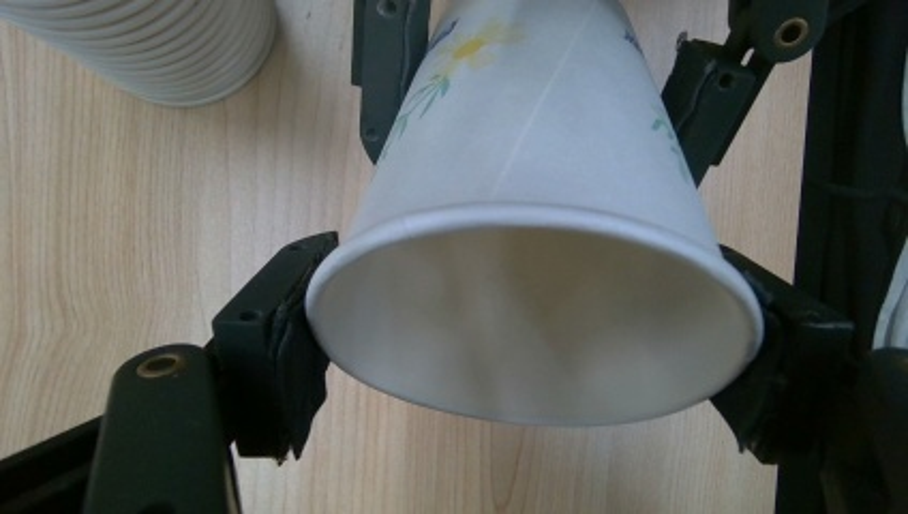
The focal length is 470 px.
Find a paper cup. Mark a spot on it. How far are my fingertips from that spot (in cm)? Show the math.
Where the fingertips would meet: at (493, 287), depth ~ 11.4 cm
Paper cup: at (500, 206), depth ~ 5.1 cm
Ahead = object depth - fingertip depth = 5.1 - 11.4 = -6.3 cm
Right of the fingertips ~ -0.5 cm
Down from the fingertips ~ -1.3 cm
Total distance = sqrt(ahead**2 + right**2 + down**2) = sqrt((-6.3)**2 + (-0.5)**2 + (-1.3)**2) = 6.5 cm
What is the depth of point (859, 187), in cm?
21.3
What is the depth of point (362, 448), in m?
0.190
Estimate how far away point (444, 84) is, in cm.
7.0
